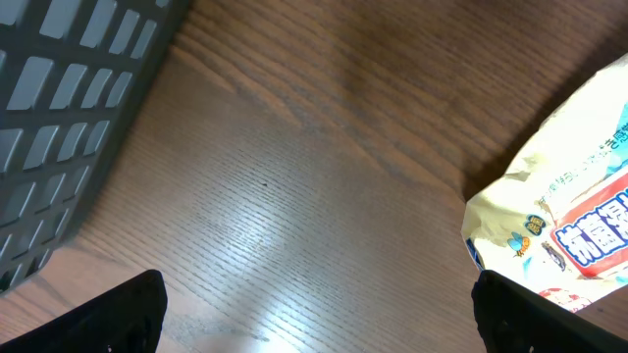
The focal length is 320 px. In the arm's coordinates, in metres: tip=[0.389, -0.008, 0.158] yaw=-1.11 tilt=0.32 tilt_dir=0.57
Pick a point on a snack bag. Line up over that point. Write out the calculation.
Snack bag: at (546, 222)
Where the gripper would land: (322, 190)
Offset right in the picture ~ 0.159 m
Offset up in the picture ~ -0.014 m
Picture right, in the arm's axes = (cos(yaw), sin(yaw)) = (cos(-1.11), sin(-1.11)) = (0.445, -0.896)
Picture up, in the arm's axes = (-sin(yaw), cos(yaw)) = (0.896, 0.445)
Move = offset right * picture right + offset up * picture up = 0.159 * (0.445, -0.896) + (-0.014) * (0.896, 0.445) = (0.058, -0.149) m
New position = tip + move = (0.389, -0.008) + (0.058, -0.149) = (0.447, -0.157) m
Distance to move = sqrt(0.058**2 + (-0.149)**2) = 0.160 m
Lined up to begin with (within 0.02 m)? 0.160 >= 0.02, so no
